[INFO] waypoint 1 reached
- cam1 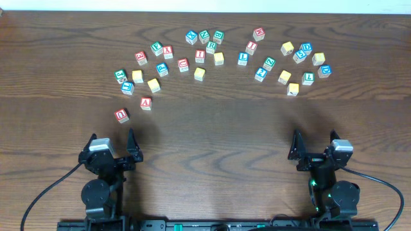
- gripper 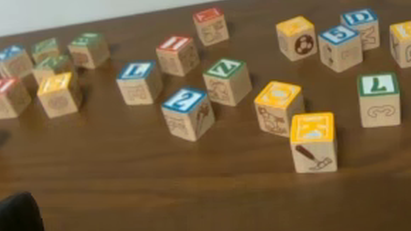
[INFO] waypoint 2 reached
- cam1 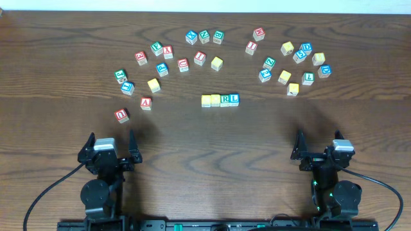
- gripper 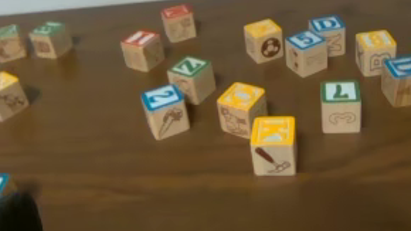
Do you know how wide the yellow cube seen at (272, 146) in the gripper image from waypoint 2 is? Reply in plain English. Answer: The breadth of the yellow cube seen at (272, 146) in the gripper image from waypoint 2 is about 3.1 cm.
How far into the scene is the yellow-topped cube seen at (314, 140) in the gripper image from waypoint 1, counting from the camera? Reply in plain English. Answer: From the lens, the yellow-topped cube seen at (314, 140) in the gripper image from waypoint 1 is about 31.7 cm away.
